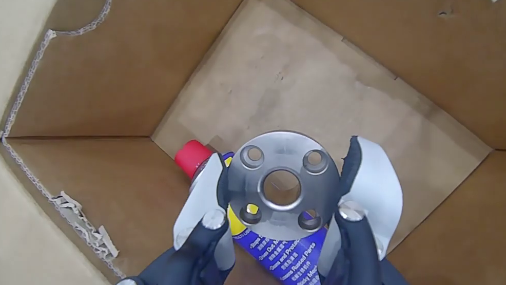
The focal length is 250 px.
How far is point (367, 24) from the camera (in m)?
0.19
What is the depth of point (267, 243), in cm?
20.8
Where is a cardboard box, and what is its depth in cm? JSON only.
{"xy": [222, 20], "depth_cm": 25.7}
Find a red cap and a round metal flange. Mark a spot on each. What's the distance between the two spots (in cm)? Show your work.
Red cap: pixel (193, 154), depth ~ 23.8 cm
Round metal flange: pixel (293, 154), depth ~ 10.7 cm
Offset across the image ~ 8.6 cm
Depth offset = 23.8 - 10.7 = 13.1 cm
Distance = sqrt(offset across the image**2 + depth offset**2) = sqrt(8.6**2 + 13.1**2) = 15.7 cm
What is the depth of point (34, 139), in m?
0.18
